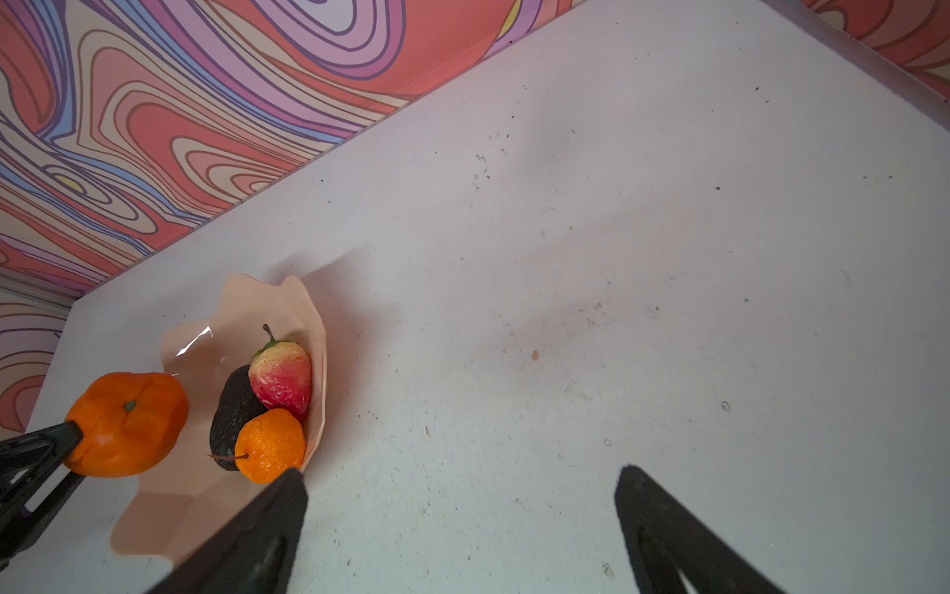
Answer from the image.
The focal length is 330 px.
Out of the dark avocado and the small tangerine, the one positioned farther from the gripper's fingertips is the dark avocado.
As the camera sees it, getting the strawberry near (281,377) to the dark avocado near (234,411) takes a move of 47 millimeters left, 31 millimeters down and 8 millimeters forward.
